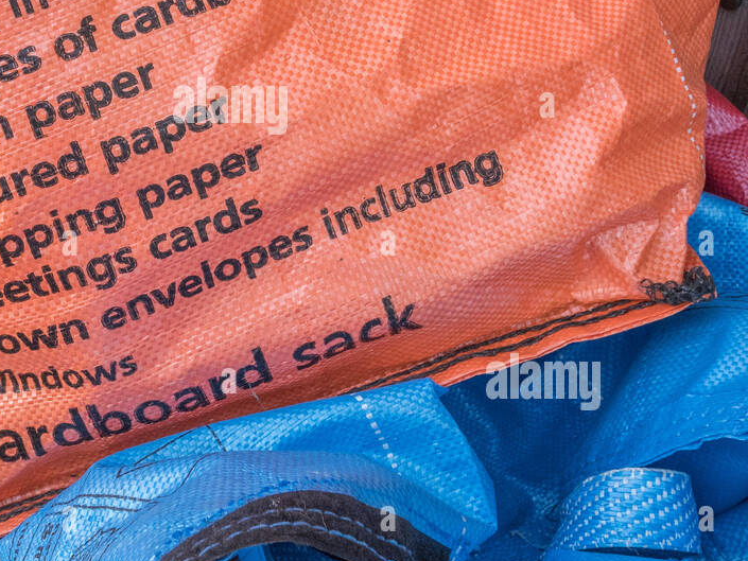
What's the camera's distance to the black stitched seam seen at <397, 375>?
Options: 0.269 m | 0.715 m | 0.165 m | 0.439 m
0.715 m
Range to the point at <718, 502>?
Options: 0.734 m | 0.386 m
0.734 m
Checking: how far is the blue bag handle loop seen at <631, 513> from my camera right now?
Options: 0.967 m | 0.671 m
0.671 m
Is the point at <247, 495> more remote from the camera than the point at <122, 441>?
Options: Yes | No
No
How far off is the point at <418, 178> from whoever took this picture?
Options: 0.682 m | 1.376 m | 0.338 m | 0.167 m
0.682 m
Compute the norm of the vector from the black stitched seam seen at <397, 375> to the blue bag handle loop seen at <631, 513>.
Options: 0.046 m | 0.065 m | 0.128 m | 0.091 m
0.128 m
In the actual world, the point at <718, 502> is how far from the point at <247, 495>?
Options: 0.278 m | 0.441 m | 0.698 m | 1.105 m
0.278 m
